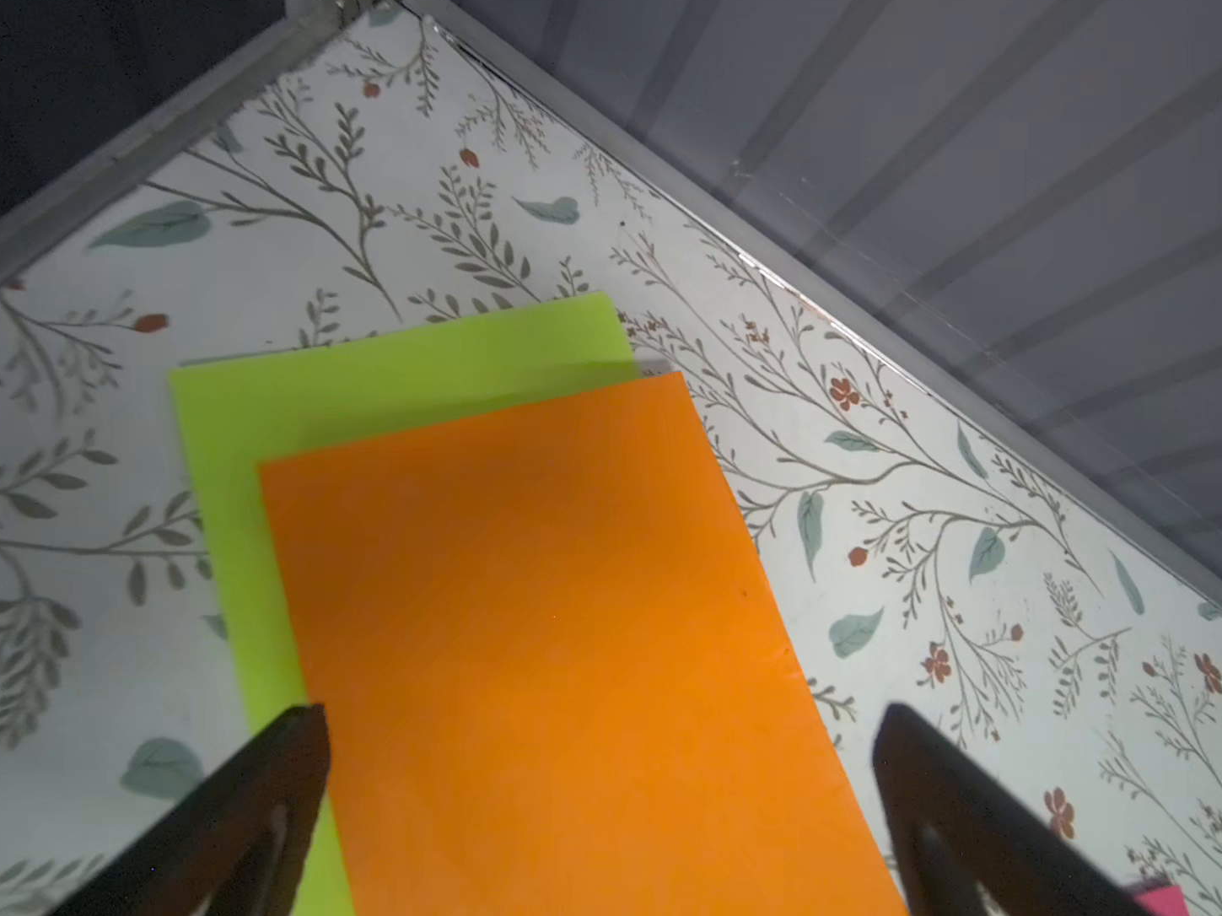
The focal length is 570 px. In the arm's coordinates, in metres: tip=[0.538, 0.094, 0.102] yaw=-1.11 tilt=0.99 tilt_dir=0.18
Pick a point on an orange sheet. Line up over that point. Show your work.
Orange sheet: at (557, 653)
Spot straight below the gripper: (484, 726)
Error right in the image: about 0.021 m
Error up in the image: about 0.019 m
Image right, in the arm's axes = (cos(yaw), sin(yaw)) = (cos(-1.11), sin(-1.11)) = (0.445, -0.896)
Image up, in the arm's axes = (-sin(yaw), cos(yaw)) = (0.896, 0.445)
Move = error right * image right + error up * image up = 0.021 * (0.445, -0.896) + 0.019 * (0.896, 0.445) = (0.026, -0.010) m
Target = tip + move = (0.538, 0.094) + (0.026, -0.010) = (0.564, 0.084) m
Distance to move = sqrt(0.026^2 + (-0.010)^2) = 0.028 m
Already lined up (within 0.02 m)? 0.028 >= 0.02, so no
